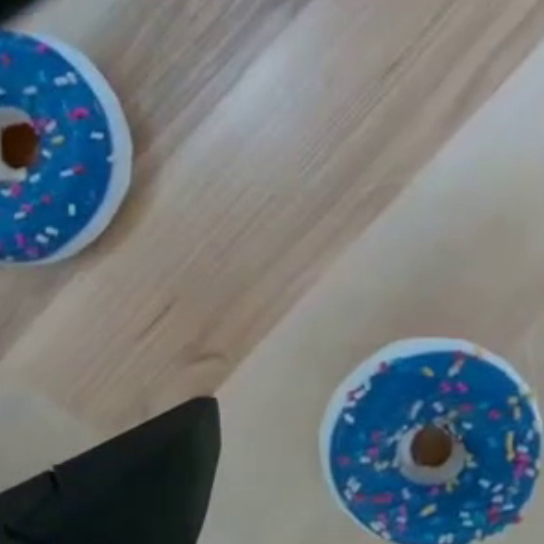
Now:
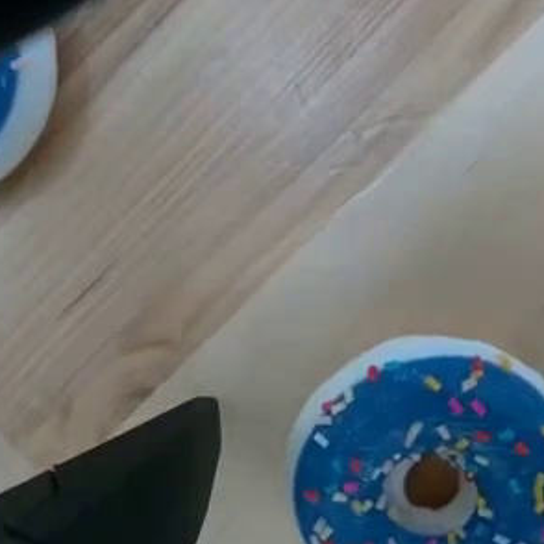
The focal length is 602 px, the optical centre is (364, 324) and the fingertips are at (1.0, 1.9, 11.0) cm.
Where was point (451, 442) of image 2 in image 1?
[444, 414]
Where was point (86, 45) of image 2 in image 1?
[152, 135]
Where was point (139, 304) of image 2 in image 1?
[196, 328]
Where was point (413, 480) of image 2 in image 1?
[417, 445]
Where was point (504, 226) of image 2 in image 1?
[472, 254]
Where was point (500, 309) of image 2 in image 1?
[474, 315]
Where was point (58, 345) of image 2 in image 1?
[135, 362]
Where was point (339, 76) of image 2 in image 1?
[344, 147]
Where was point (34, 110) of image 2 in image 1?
[120, 185]
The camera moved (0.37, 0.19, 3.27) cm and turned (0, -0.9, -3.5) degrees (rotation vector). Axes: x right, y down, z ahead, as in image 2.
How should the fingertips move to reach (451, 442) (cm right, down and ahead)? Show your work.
Match in image 1: (444, 414)
Lens distortion: small
Without the rotation = (444, 414) rotated by (0, 0.9, 3.5) degrees = (448, 419)
Parallax in y = 419 − 442 = -23 px
Pixels from centre = 419 − 324 = 95 px
Depth = (focal length × move down − pixels from centre × move ahead) ÷ parallax = (602 × 0.19 − 95 × 3.27) ÷ (-23) = (114.38 − 310.65) ÷ (-23) = -196.27 ÷ (-23) = 8.5 cm
Right of the camera = (x − centre x) × depth ÷ focal length = (451 − 364) × 8.5 ÷ 602 = 1.2 cm
Down from the camera = (y − centre y) × depth ÷ focal length = (442 − 324) × 8.5 ÷ 602 = 1.7 cm
From the fingertips = (right, down, depth) − fingertips = (1.2, 1.7, 8.5) − (1.0, 1.9, 11.0) = (0.2, -0.2, -2.5) cm
Between the fingers? maybe
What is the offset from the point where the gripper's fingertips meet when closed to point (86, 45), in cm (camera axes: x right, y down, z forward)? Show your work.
Match in image 1: (152, 135)
Lens distortion: small
Without the rotation = (152, 135) rotated by (0, 0.9, 3.5) degrees = (174, 124)
Parallax in x = 174 − 86 = 88 px
Pixels from centre = 174 − 364 = -190 px
Depth = (focal length × move right − pixels from centre × move ahead) ÷ parallax = (602 × 0.37 − (-190) × 3.27) ÷ 88 = (222.74 − (-621.3)) ÷ 88 = 844.04 ÷ 88 = 9.6 cm
Right of the camera = (x − centre x) × depth ÷ focal length = (86 − 364) × 9.6 ÷ 602 = -4.4 cm
Down from the camera = (y − centre y) × depth ÷ focal length = (45 − 324) × 9.6 ÷ 602 = -4.4 cm
From the fingertips = (right, down, depth) − fingertips = (-4.4, -4.4, 9.6) − (1.0, 1.9, 11.0) = (-5.4, -6.3, -1.4) cm
Between the fingers? no
